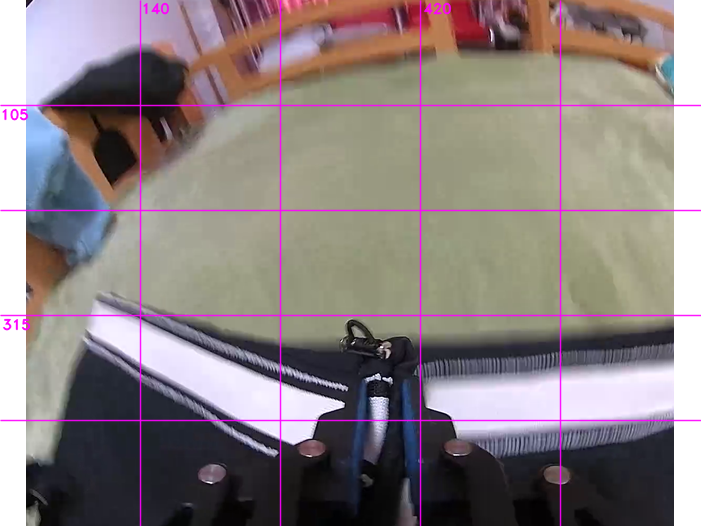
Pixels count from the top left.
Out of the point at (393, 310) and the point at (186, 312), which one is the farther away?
point at (186, 312)
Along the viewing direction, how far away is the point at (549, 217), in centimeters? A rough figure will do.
24
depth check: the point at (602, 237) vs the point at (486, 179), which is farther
point at (486, 179)
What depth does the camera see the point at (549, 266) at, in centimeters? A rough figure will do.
20
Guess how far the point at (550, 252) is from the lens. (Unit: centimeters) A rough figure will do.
21
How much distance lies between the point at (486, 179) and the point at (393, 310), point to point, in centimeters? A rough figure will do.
18
